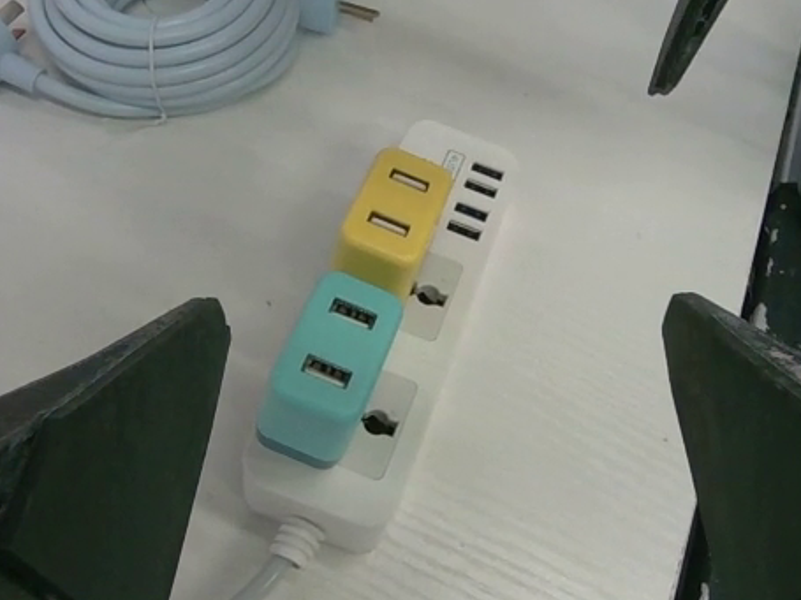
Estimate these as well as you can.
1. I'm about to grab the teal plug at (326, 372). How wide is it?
I'd estimate 2.5 cm.
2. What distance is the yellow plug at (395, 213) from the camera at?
22.6 cm, roughly.
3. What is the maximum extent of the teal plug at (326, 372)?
Roughly 5.0 cm at its longest.
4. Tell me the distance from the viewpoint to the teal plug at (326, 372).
Roughly 19.9 cm from the viewpoint.
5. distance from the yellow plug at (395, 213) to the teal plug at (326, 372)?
Estimated: 5.2 cm.
